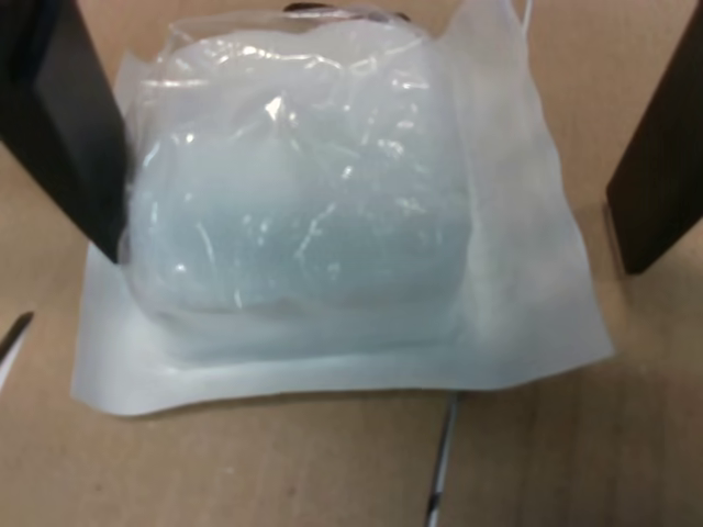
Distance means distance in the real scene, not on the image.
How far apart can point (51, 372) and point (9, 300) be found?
1.7 cm

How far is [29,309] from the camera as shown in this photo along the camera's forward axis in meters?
0.123

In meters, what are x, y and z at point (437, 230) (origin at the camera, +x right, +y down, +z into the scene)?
(0.013, -0.005, 0.106)

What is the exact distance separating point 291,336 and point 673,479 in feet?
0.201

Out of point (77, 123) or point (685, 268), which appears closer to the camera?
point (77, 123)

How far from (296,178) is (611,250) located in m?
0.056

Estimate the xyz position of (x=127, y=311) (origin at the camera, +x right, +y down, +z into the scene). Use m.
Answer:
(-0.039, 0.008, 0.117)

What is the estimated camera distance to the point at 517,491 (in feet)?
0.336

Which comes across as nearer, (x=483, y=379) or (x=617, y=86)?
(x=483, y=379)

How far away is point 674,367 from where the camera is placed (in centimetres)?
10.9

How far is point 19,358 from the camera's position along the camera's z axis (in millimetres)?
118

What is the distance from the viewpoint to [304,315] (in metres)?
0.107

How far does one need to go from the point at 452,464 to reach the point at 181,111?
2.81 inches

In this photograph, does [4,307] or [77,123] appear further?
[4,307]

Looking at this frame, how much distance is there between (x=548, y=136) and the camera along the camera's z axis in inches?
5.01

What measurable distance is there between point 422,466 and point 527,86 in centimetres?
7.4

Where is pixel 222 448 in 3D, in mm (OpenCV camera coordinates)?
(-21, 30, 109)

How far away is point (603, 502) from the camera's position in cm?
10.1

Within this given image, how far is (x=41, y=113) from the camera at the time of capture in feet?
0.273

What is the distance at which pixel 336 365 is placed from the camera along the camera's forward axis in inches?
4.33

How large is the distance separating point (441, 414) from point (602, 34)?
0.086 meters
